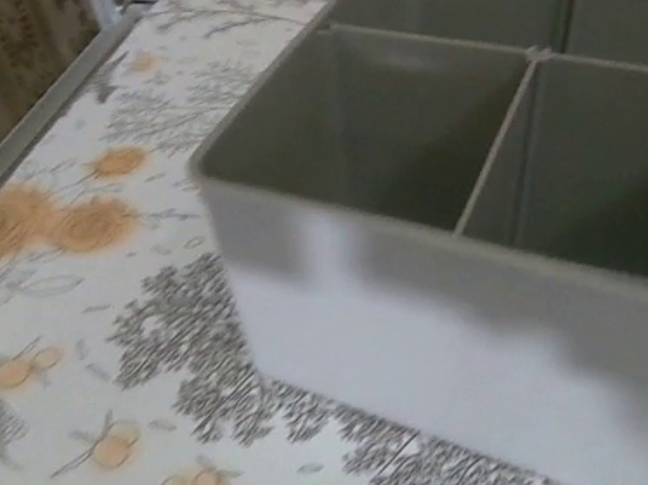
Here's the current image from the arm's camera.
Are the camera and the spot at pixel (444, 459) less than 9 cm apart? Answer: No
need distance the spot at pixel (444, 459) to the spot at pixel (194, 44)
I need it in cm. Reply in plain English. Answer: The vector from the spot at pixel (444, 459) to the spot at pixel (194, 44) has a length of 26.1 cm.
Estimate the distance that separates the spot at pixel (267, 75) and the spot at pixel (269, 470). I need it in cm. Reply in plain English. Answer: distance from the spot at pixel (267, 75) to the spot at pixel (269, 470) is roughly 10.8 cm
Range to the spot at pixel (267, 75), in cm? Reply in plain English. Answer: The scene depth at the spot at pixel (267, 75) is 18.0 cm.
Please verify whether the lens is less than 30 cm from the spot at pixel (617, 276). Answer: Yes
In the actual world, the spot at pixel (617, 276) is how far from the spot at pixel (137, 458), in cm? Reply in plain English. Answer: From the spot at pixel (617, 276) to the spot at pixel (137, 458) it is 15.9 cm.
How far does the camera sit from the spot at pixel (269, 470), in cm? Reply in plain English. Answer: Along the camera's viewing axis, the spot at pixel (269, 470) is 18.7 cm out.
